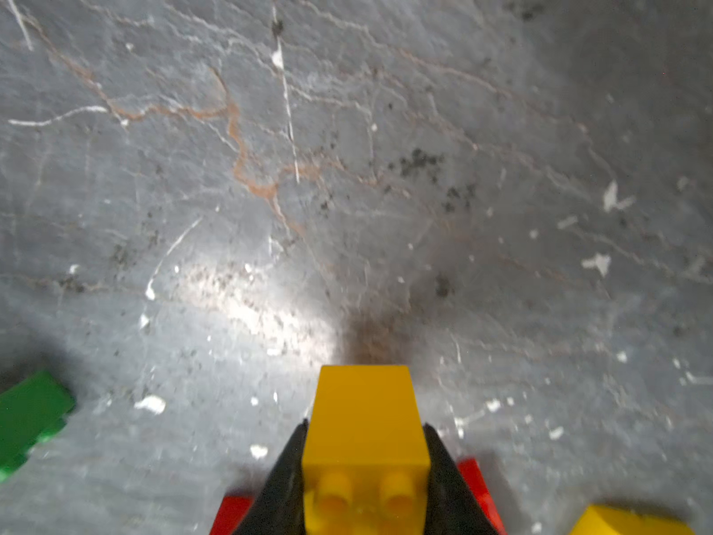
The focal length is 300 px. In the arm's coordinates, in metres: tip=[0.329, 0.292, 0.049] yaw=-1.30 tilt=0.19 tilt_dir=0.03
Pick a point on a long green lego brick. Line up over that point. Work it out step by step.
Long green lego brick: at (19, 420)
Where the gripper would land: (370, 439)
Error right in the picture ≈ -0.131 m
Error up in the picture ≈ -0.007 m, ignoring height (the point only appears above the landing spot because of the viewpoint)
Picture right, in the arm's axes = (cos(yaw), sin(yaw)) = (cos(-1.30), sin(-1.30)) = (0.267, -0.964)
Picture up, in the arm's axes = (-sin(yaw), cos(yaw)) = (0.964, 0.267)
Move = error right · picture right + error up · picture up = -0.131 · (0.267, -0.964) + (-0.007) · (0.964, 0.267) = (-0.042, 0.124) m
Goal = tip + move = (0.329, 0.292) + (-0.042, 0.124) = (0.287, 0.416) m
Distance to move = √((-0.042)² + 0.124²) = 0.131 m
Lined up already (within 0.02 m)? 0.131 ≥ 0.02, so no
